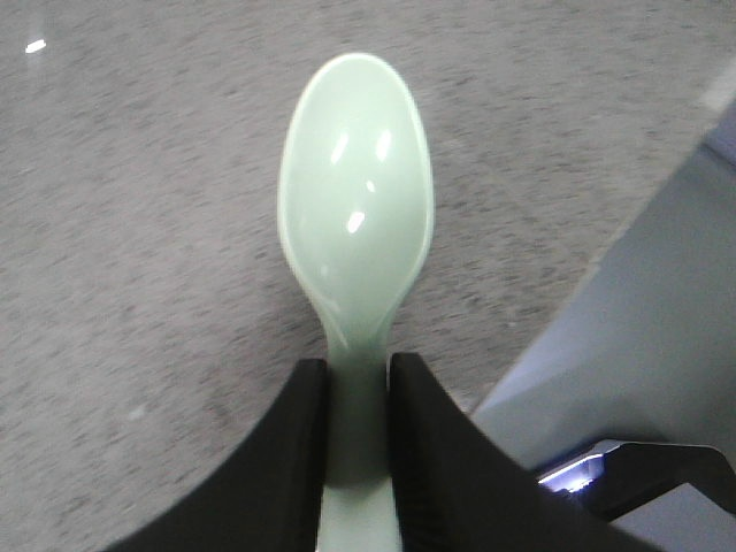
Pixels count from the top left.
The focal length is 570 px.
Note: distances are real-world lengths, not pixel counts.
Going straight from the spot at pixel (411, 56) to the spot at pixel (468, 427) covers 10.6 inches.
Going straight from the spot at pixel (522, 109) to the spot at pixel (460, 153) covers 1.7 inches.
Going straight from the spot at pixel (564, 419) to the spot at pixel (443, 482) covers 40.8 inches.
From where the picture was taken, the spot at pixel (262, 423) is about 3.5 inches away.
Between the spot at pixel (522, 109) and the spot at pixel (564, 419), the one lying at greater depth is the spot at pixel (564, 419).
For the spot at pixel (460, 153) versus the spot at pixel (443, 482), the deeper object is the spot at pixel (460, 153).
